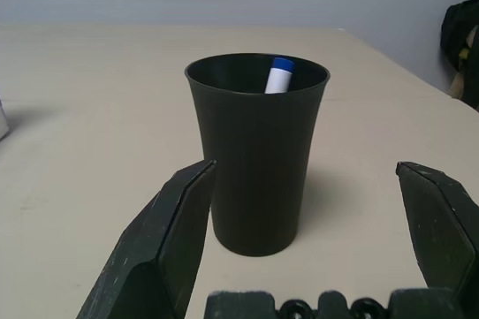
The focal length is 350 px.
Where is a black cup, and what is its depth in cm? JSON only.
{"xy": [255, 133], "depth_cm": 19.3}
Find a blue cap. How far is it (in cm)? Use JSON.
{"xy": [279, 63], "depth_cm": 24.1}
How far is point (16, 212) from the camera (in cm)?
26.2
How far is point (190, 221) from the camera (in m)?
0.099
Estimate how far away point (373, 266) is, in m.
0.229
